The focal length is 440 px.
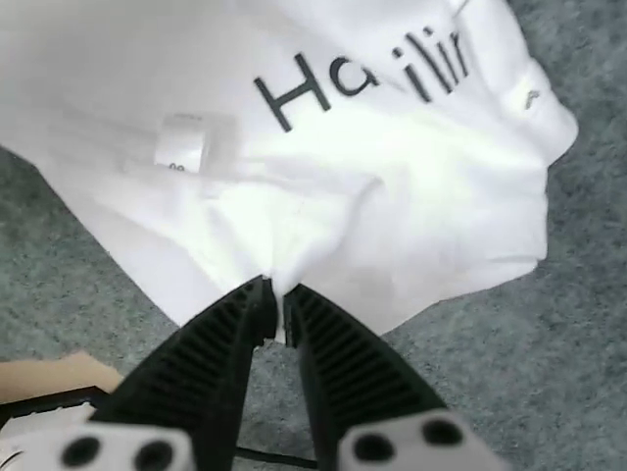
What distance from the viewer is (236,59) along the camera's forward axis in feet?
0.470

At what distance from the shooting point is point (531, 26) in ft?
0.461

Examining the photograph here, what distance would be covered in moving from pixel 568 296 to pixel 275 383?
13.6 cm

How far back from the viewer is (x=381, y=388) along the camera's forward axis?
0.089 metres

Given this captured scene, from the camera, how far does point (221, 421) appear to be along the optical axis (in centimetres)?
8.7

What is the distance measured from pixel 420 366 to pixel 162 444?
0.157 metres

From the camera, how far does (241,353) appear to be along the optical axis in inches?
4.06

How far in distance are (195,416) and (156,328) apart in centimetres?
13.6

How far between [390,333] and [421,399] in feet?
0.380

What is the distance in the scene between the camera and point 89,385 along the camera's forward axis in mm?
227

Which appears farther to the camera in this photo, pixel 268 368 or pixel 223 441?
pixel 268 368

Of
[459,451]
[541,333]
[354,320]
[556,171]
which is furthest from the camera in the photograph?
[541,333]

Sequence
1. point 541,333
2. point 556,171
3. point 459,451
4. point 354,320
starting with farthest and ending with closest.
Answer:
1. point 541,333
2. point 556,171
3. point 354,320
4. point 459,451

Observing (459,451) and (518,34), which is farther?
(518,34)

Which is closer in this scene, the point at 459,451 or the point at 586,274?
the point at 459,451

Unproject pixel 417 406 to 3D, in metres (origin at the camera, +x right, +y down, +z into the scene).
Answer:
(0.021, 0.033, 0.084)

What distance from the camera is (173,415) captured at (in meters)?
0.082

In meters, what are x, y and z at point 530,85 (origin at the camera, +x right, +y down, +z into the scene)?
(0.064, -0.041, 0.128)

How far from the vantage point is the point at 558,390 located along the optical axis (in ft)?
0.683

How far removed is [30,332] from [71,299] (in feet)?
0.101

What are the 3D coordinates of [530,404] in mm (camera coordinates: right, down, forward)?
(107, 84, 214)

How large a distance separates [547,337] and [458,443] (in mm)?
145

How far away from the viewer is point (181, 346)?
0.100 metres
